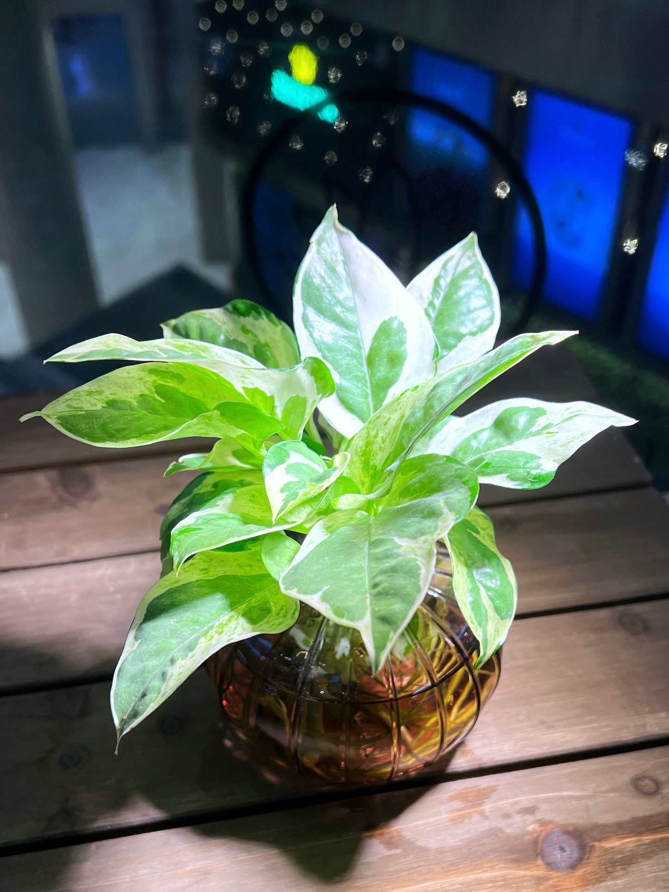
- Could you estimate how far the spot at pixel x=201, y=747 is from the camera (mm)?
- ~620mm.
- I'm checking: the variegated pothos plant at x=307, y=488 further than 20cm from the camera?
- Yes.
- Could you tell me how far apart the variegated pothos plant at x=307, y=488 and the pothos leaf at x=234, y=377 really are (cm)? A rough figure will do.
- ~6cm.
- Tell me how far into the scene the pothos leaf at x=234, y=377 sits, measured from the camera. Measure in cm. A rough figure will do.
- ~50cm.
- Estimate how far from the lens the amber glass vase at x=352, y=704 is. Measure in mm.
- ~544mm.
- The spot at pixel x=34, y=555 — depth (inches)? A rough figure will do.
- ~29in.
